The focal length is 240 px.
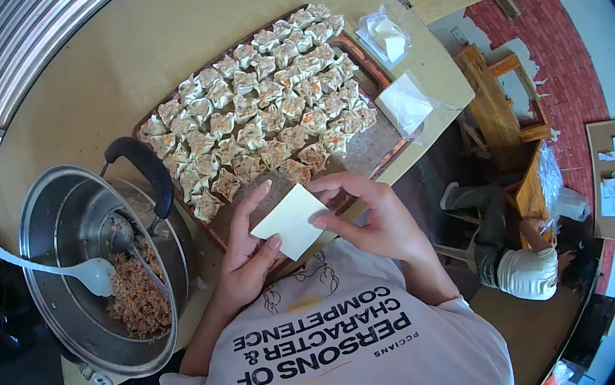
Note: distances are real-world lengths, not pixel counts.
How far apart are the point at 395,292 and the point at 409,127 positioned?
23.9 centimetres

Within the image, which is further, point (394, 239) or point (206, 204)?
point (206, 204)

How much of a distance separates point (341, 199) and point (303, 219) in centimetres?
8.4

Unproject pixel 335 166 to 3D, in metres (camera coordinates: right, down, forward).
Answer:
(0.040, -0.036, 0.337)

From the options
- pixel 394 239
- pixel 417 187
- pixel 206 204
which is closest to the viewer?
pixel 394 239

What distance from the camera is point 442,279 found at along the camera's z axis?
28.8 cm

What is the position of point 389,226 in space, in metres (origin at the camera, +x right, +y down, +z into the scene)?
(0.085, 0.035, 0.237)

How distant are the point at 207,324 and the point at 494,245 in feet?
4.419

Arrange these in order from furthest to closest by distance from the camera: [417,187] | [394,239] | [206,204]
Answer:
[417,187]
[206,204]
[394,239]

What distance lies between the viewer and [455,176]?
1544 mm

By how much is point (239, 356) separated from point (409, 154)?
371 millimetres

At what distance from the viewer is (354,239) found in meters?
0.248

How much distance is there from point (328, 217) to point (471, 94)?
453 mm

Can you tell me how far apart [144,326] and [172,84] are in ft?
1.236

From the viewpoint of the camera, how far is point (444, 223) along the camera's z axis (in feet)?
5.201

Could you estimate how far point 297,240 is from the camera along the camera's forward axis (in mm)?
282

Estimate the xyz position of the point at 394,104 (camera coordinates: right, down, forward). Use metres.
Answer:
(0.131, -0.130, 0.326)

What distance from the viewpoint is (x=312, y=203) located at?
26.5 centimetres

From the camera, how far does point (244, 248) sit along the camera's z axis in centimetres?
25.5

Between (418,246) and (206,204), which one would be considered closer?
(418,246)

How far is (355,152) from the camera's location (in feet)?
1.130

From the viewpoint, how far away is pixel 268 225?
10.21 inches
